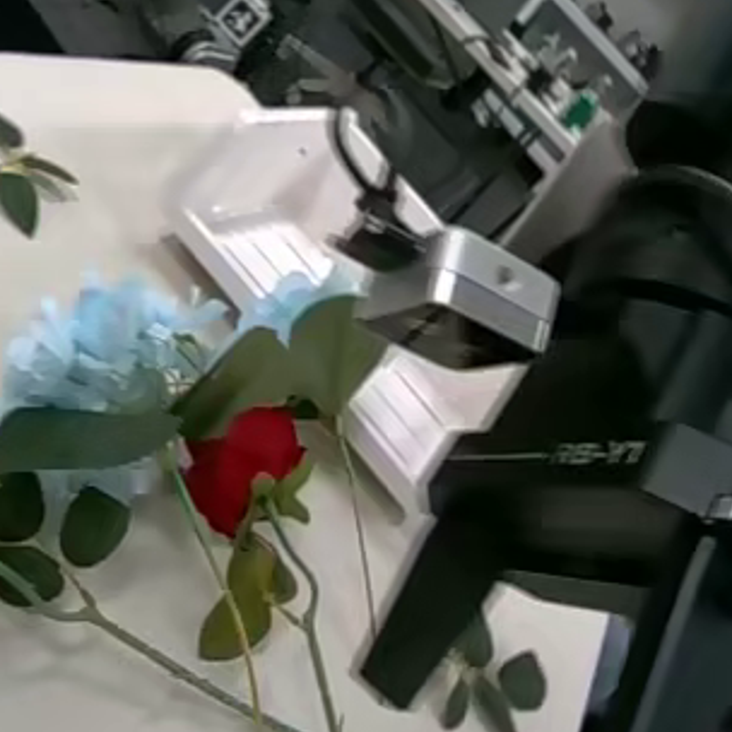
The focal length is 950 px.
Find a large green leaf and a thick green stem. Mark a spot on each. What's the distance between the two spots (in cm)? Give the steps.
Large green leaf: pixel (92, 526), depth: about 47.6 cm
Thick green stem: pixel (314, 591), depth: about 61.1 cm
Gap in the image plane: about 13.8 cm
Depth gap = 61.1 - 47.6 = 13.5 cm
Total distance = sqrt(gap in the image plane^2 + depth gap^2) = sqrt(13.8^2 + 13.5^2) = 19.3 cm
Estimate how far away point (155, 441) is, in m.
0.48
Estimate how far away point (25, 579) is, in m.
0.46
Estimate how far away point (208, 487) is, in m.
0.57
